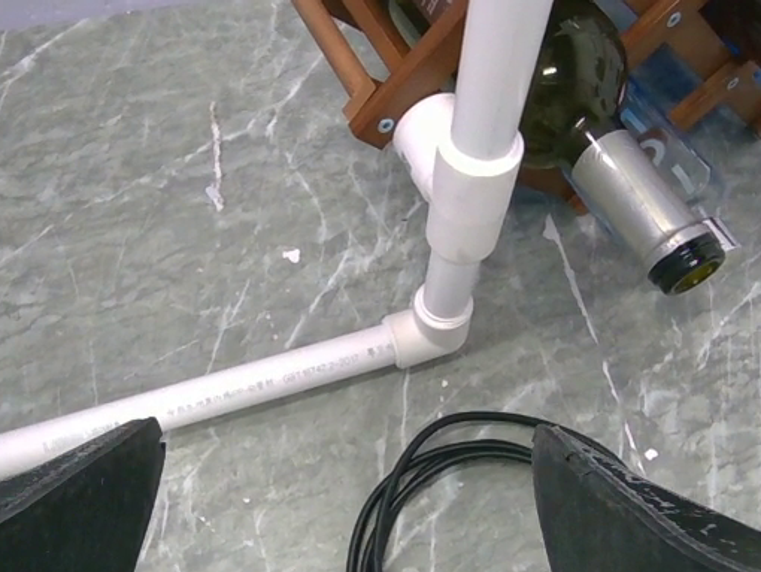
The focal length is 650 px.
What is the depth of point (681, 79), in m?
0.39
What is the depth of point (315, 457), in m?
0.38
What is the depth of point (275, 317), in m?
0.42
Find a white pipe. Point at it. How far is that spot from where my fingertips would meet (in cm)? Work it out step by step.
Where the fingertips would meet: at (344, 438), depth ≈ 14.9 cm
White pipe: at (490, 100), depth ≈ 22.0 cm
Forward = object depth - fingertip depth = 22.0 - 14.9 = 7.1 cm
Right of the fingertips ≈ 4.7 cm
Down from the fingertips ≈ -10.7 cm
Distance = √(forward² + right² + down²) = √(7.1² + 4.7² + (-10.7)²) = 13.7 cm
